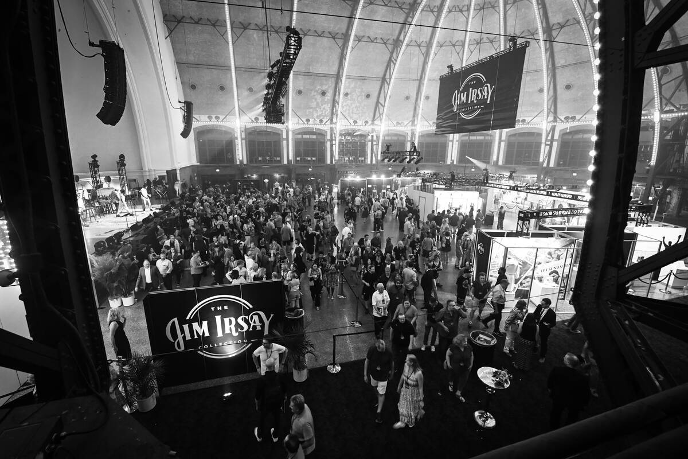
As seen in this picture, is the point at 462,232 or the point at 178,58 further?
the point at 178,58

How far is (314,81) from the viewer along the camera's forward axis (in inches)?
1110

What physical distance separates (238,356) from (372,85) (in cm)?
2923

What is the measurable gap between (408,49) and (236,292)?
29.0 meters

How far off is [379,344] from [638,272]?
3274 mm

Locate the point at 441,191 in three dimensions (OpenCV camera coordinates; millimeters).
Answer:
(5125, -1969, 16594)

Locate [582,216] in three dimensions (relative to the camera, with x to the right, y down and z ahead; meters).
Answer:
(10.55, -0.57, 14.02)

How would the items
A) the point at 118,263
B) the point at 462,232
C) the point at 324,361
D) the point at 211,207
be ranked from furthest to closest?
the point at 211,207 → the point at 462,232 → the point at 118,263 → the point at 324,361

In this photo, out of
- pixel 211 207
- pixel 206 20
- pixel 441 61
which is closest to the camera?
pixel 211 207

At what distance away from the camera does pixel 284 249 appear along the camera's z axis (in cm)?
1126

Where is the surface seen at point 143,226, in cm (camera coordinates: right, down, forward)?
(-760, -10, 1198)

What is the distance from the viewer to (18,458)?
124 centimetres

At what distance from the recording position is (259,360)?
5254 mm

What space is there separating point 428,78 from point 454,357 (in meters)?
30.5

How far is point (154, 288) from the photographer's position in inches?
331

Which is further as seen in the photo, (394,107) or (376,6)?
(394,107)

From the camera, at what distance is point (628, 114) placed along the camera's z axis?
2.25m

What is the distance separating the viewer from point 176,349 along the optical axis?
553 centimetres

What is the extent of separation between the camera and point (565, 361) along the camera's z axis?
14.1ft

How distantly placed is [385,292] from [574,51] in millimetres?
26215

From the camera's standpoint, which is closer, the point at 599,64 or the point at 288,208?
the point at 599,64

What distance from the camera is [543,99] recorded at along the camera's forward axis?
2625 cm

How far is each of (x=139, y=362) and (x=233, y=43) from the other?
25936mm
